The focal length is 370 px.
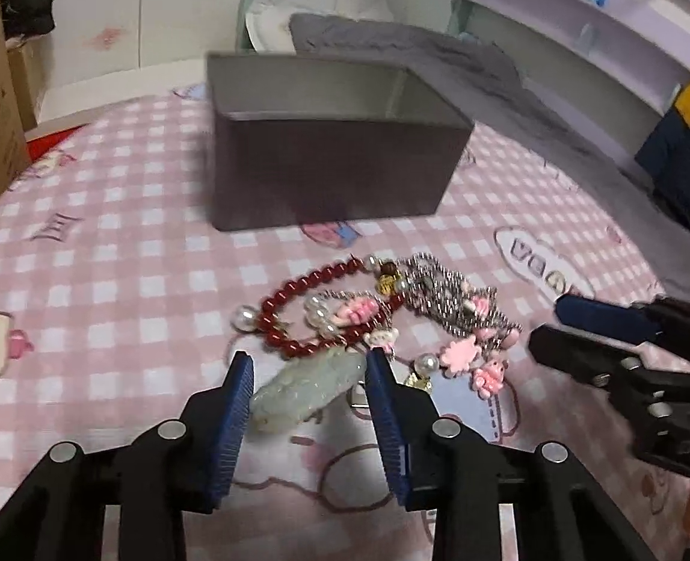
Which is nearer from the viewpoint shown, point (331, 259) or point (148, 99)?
point (331, 259)

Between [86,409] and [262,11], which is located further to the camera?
[262,11]

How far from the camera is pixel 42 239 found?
14.8 centimetres

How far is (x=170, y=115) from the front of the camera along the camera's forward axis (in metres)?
0.247

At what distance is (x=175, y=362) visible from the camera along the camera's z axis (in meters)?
0.134

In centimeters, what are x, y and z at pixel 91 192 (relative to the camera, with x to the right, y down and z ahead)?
(-14.8, -5.1, 17.8)

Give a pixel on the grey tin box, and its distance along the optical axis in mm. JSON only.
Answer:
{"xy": [331, 177], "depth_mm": 181}

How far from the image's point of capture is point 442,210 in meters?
0.241

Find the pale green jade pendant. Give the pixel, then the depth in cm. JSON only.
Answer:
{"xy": [307, 384], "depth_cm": 12.2}

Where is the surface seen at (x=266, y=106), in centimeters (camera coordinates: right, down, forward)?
(-5.1, -11.6, 22.6)

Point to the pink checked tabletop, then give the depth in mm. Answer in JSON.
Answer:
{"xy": [96, 280], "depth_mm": 146}

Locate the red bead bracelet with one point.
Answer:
(301, 286)

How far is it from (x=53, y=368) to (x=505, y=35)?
2.028 m

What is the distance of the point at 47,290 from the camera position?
5.25 inches

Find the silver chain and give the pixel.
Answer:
[451, 297]

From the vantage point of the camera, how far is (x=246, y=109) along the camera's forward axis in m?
0.223

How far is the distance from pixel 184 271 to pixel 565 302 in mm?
190

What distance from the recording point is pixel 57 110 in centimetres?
75.4

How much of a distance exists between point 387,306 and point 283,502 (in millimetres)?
98

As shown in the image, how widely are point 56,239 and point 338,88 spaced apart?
0.203 meters

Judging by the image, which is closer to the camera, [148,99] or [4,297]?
[4,297]

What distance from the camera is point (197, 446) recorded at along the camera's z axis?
73 mm
